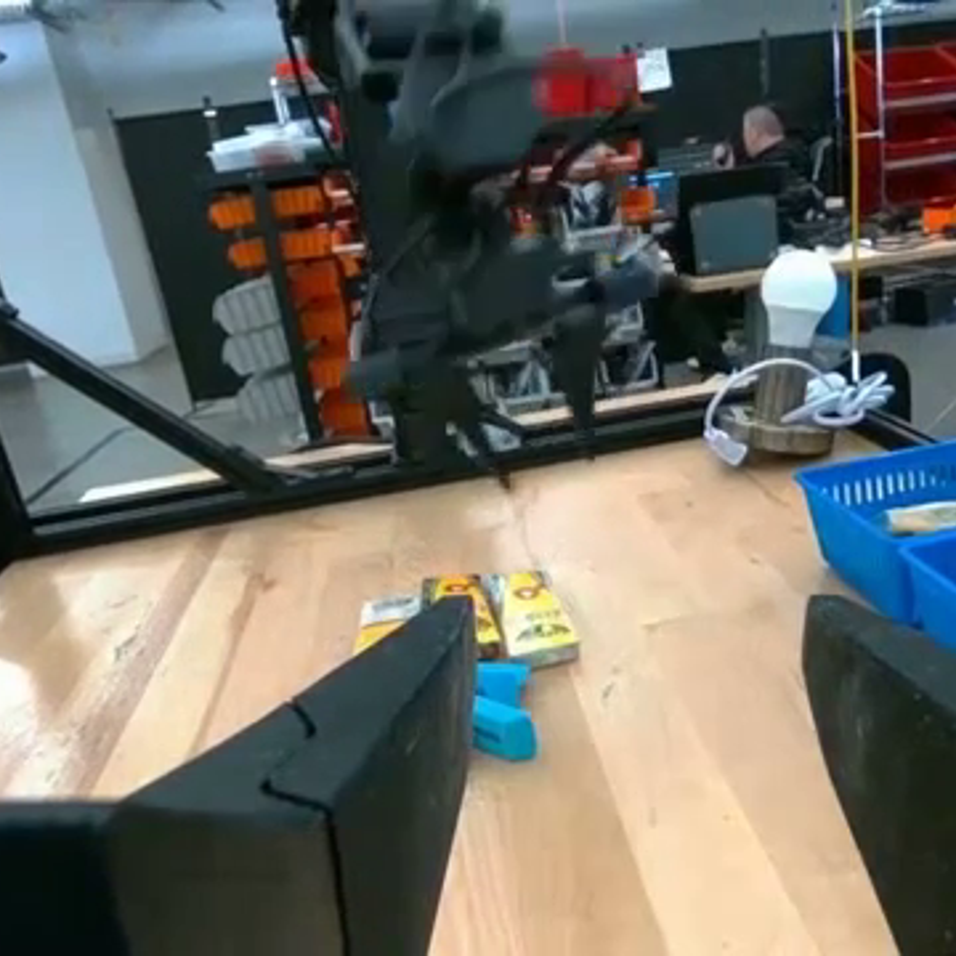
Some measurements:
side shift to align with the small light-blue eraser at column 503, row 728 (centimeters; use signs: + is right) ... -3
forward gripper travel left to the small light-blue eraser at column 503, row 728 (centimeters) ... 22
